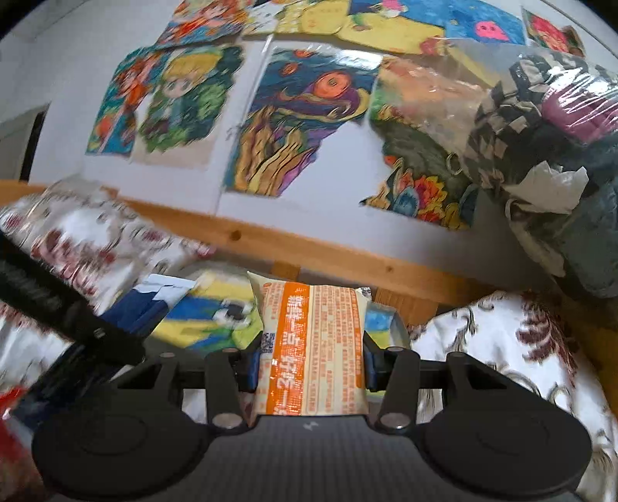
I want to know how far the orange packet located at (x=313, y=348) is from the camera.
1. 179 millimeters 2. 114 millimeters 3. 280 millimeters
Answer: 2
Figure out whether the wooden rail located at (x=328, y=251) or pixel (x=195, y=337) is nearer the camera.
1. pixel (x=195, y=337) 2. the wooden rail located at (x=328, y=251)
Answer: 1
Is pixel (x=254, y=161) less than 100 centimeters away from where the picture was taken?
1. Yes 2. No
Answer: 1
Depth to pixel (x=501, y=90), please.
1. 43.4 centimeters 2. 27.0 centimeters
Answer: 2
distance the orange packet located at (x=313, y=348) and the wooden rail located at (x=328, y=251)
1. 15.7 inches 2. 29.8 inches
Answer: 1
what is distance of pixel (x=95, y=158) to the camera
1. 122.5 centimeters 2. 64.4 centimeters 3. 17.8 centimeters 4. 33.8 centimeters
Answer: 2
